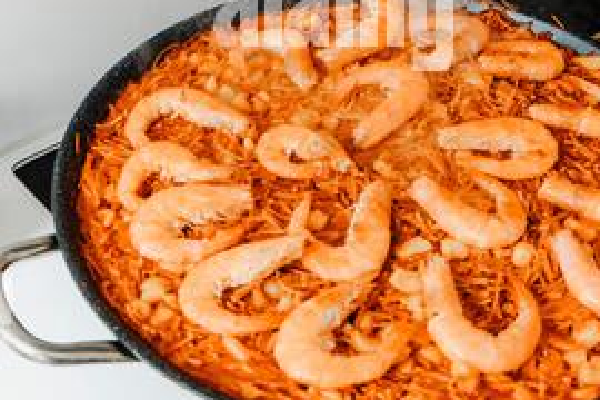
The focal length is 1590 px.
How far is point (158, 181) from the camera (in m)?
1.114
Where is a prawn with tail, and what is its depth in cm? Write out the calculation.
Location: (236, 276)
Edges: (192, 321), (307, 212)
Span in the image = sqrt((307 - 192)**2 + (321 - 212)**2) = 158 px
Actual span ~ 10.3 cm
Depth = focal length * actual span / span in the image = 1590 * 10.3 / 158 = 103.7 cm
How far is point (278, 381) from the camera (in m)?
0.992
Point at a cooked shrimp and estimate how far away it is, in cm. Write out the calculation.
Location: (316, 338)
Edges: (276, 338), (405, 347)
Span in the image = sqrt((405 - 276)**2 + (347 - 338)**2) = 129 px
Actual span ~ 8.1 cm
Depth = focal length * actual span / span in the image = 1590 * 8.1 / 129 = 99.8 cm
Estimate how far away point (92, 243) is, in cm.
107.7
